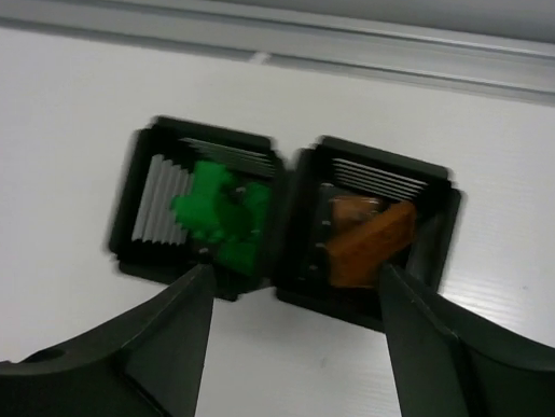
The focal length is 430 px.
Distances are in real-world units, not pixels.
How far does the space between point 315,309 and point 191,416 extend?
3.97 inches

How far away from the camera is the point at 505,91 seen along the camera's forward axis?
0.311 m

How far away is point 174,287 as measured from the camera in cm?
12.2

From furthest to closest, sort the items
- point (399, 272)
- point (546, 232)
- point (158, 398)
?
point (546, 232), point (399, 272), point (158, 398)

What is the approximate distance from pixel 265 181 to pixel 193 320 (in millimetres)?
204

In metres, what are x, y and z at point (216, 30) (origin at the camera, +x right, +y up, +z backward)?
(-0.050, 0.146, -0.353)

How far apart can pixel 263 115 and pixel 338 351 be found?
7.33 inches

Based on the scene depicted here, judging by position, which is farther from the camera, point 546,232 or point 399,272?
point 546,232

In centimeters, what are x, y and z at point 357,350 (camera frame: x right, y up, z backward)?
(5.7, -10.2, -29.9)

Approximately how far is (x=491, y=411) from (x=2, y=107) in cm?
42.2

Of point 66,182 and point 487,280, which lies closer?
point 487,280

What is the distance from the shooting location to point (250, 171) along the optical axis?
0.970 feet

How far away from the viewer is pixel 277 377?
305 mm

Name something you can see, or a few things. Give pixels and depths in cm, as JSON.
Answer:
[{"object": "outer black bin", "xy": [383, 157], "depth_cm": 20.6}, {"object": "orange-red brick", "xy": [366, 238], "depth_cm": 25.9}, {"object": "inner black bin", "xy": [211, 136], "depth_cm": 22.7}]

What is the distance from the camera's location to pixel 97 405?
0.212ft

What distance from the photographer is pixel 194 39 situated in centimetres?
35.4

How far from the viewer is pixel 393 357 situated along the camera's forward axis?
0.126 metres

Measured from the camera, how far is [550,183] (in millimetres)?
293
